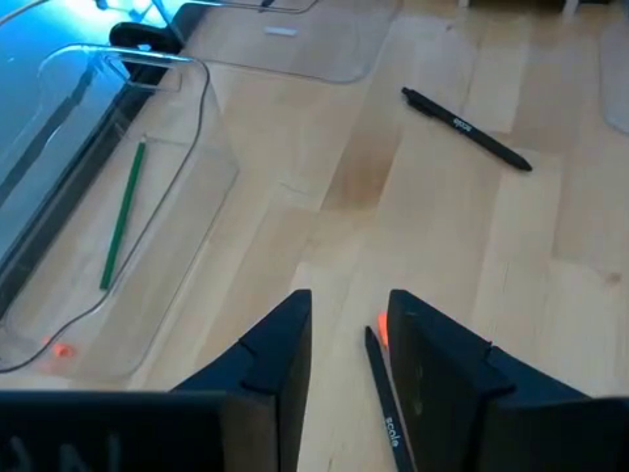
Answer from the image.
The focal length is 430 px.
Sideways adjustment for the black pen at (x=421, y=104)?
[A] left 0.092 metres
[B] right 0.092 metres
[B]
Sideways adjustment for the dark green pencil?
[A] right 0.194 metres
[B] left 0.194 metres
[B]
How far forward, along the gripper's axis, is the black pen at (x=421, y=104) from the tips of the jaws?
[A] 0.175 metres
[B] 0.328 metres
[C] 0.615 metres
[B]
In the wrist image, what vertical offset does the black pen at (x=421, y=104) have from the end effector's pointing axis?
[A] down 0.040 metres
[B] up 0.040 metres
[B]
